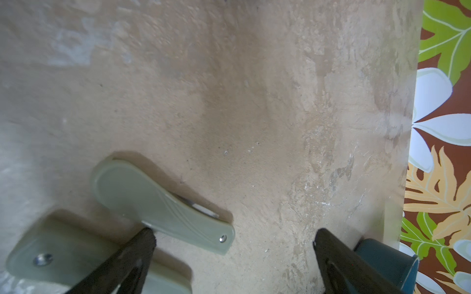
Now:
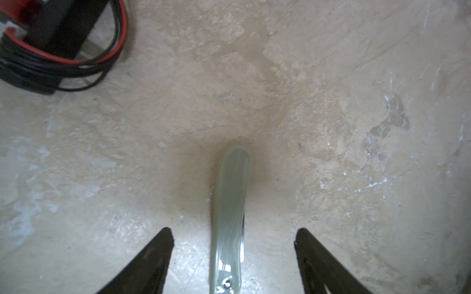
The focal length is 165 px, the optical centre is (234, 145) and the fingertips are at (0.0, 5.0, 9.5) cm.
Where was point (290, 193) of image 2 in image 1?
[290, 181]
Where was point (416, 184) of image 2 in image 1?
[337, 215]
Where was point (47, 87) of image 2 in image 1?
out of view
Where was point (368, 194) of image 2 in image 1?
[319, 207]
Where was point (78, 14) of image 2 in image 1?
out of view
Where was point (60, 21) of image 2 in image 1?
out of view
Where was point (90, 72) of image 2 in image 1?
out of view
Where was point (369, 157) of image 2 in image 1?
[330, 185]
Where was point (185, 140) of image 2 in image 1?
[260, 93]
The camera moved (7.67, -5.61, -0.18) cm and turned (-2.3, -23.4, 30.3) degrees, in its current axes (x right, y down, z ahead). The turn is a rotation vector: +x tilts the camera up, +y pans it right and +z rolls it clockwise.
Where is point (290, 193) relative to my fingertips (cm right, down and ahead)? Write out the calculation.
In image 1: (290, 181)
Lens distortion: small
Corrected for the turn = (290, 181) rotated by (2.3, 23.4, -30.3) degrees = (393, 120)
Parallax in x = 393 - 290 = 103 px
Pixels from centre = 393 - 234 = 159 px
Depth = (focal length * move right - pixels from centre * move ahead) / parallax = (165 * 7.67 - 159 * (-0.18)) / 103 = (1265.55 - (-28.62)) / 103 = 1294.17 / 103 = 12.6 cm
Right of the camera: about 4.3 cm
Down from the camera: about 3.5 cm
From the fingertips = (right, down, depth) - fingertips = (4.3, 3.5, 12.6) - (0.0, 5.0, 9.5) = (4.3, -1.5, 3.1) cm
Would the fingertips close on that exact spot? no
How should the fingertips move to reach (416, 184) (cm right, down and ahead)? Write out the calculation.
In image 1: (337, 215)
Lens distortion: small
Corrected for the turn = (337, 215) rotated by (2.3, 23.4, -30.3) degrees = (506, 126)
Parallax in x = 506 - 416 = 90 px
Pixels from centre = 506 - 234 = 272 px
Depth = (focal length * move right - pixels from centre * move ahead) / parallax = (165 * 7.67 - 272 * (-0.18)) / 90 = (1265.55 - (-48.96)) / 90 = 1314.51 / 90 = 14.6 cm
Right of the camera: about 16.2 cm
Down from the camera: about 3.3 cm
From the fingertips = (right, down, depth) - fingertips = (16.2, 3.3, 14.6) - (0.0, 5.0, 9.5) = (16.2, -1.7, 5.1) cm
Would the fingertips close on that exact spot? no
